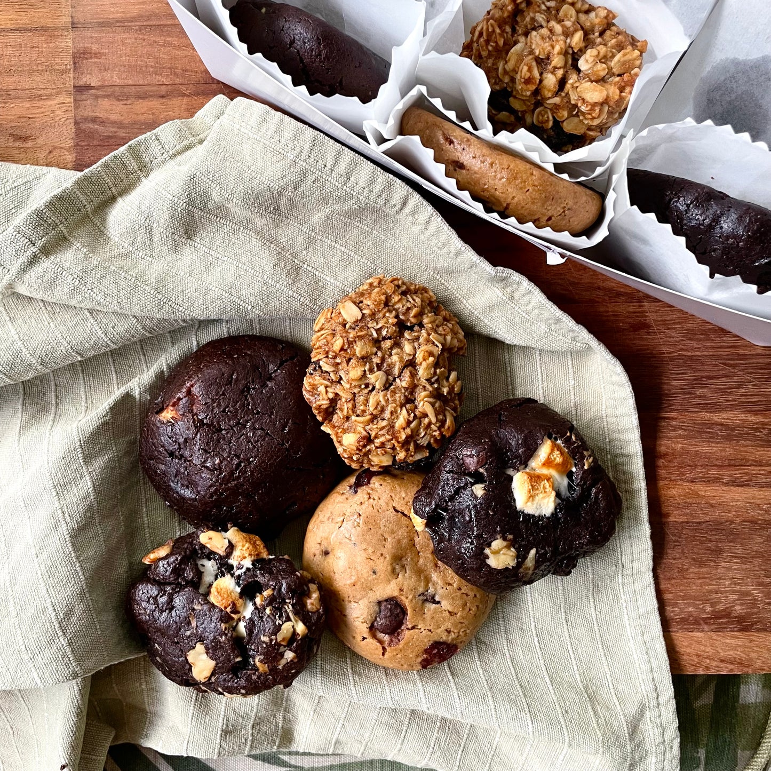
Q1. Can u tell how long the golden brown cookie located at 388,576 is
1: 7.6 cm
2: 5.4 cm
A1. 1

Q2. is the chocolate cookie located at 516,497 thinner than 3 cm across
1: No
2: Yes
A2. 1

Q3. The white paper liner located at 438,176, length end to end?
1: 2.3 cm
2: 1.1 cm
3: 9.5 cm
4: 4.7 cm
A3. 3

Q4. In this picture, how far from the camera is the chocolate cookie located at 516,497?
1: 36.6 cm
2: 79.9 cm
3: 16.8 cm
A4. 1

